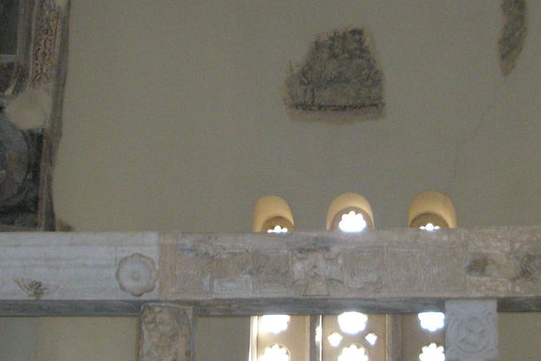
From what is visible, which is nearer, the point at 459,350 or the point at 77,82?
the point at 459,350

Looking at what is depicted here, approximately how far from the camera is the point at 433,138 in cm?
1199

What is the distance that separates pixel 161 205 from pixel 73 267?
4.23 m

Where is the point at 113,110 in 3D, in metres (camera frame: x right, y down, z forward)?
(-1.62, -0.72, 11.32)

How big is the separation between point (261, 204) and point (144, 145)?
148cm

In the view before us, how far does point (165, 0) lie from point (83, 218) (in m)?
2.78

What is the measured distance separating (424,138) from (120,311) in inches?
214

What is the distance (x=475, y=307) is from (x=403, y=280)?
0.50 metres

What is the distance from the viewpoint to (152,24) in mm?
11863

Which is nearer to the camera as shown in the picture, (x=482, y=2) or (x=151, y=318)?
(x=151, y=318)

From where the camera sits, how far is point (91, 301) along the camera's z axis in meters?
7.22

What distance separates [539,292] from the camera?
691 centimetres

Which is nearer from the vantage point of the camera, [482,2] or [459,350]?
[459,350]

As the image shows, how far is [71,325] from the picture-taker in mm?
10551

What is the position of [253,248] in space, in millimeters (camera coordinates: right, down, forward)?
(-112, 449, 7195)

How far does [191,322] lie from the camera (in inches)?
288

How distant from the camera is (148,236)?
7241 mm

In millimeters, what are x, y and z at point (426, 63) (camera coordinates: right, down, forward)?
(1779, -1334, 12209)

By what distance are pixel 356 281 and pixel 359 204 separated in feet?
17.1

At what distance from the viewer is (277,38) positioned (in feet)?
41.0

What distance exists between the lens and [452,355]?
6933 mm
